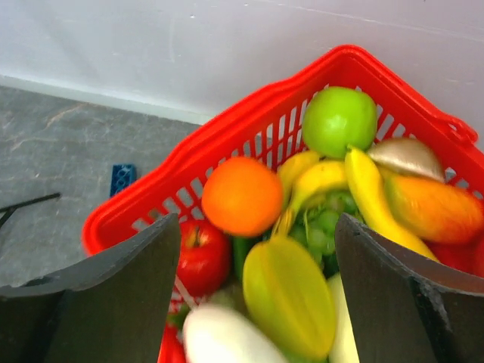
[request] Find a yellow-green fruit. Give the pixel, then the depth in centimetres. (Use 'unknown' if it's out of view.)
[reply] (x=288, y=295), 24 centimeters
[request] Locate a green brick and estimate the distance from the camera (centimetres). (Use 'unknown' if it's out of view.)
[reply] unknown
[request] Locate a red apple and estimate the distance from the camera (centimetres). (Use 'unknown' if it's out of view.)
[reply] (x=203, y=255), 31 centimeters
[request] Locate a white vegetable and estimate the distance from the camera (centimetres). (Use 'unknown' if it's out of view.)
[reply] (x=225, y=339), 22 centimeters
[request] From this vantage point, how far off is the green apple? A rough figure will do. Tell me briefly. (Use 'unknown' if it's out of view.)
[reply] 32 centimeters.
